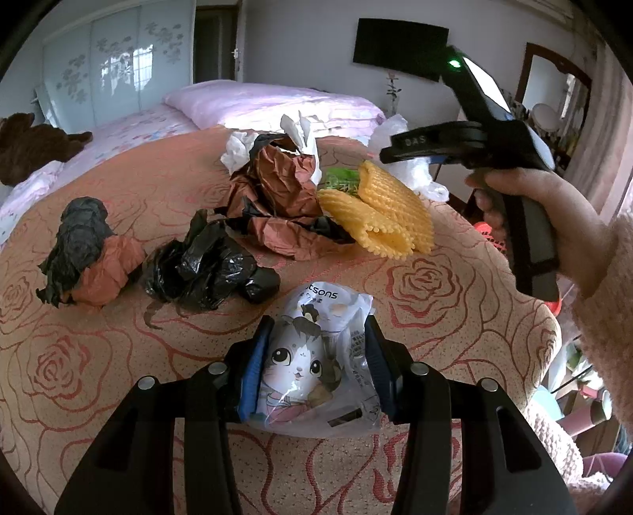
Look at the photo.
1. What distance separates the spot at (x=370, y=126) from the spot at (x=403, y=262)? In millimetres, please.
Around 1044 millimetres.
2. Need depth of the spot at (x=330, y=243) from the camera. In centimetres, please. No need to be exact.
Around 15 centimetres.
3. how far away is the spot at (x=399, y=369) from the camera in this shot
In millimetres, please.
Around 73 millimetres.
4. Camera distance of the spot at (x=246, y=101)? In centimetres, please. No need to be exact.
Around 67 centimetres.
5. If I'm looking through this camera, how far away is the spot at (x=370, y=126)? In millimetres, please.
Around 987 millimetres.
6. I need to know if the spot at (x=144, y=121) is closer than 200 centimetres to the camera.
Yes.
